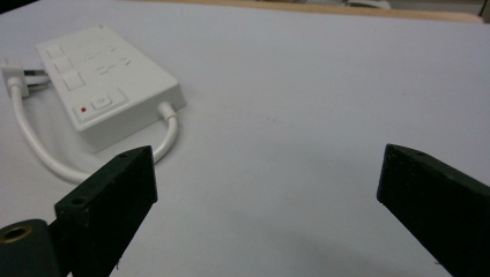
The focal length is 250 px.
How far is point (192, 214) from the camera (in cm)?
14.9
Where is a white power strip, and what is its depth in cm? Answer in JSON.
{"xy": [112, 85], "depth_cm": 21.6}
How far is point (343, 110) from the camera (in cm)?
20.3
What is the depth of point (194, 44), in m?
0.320
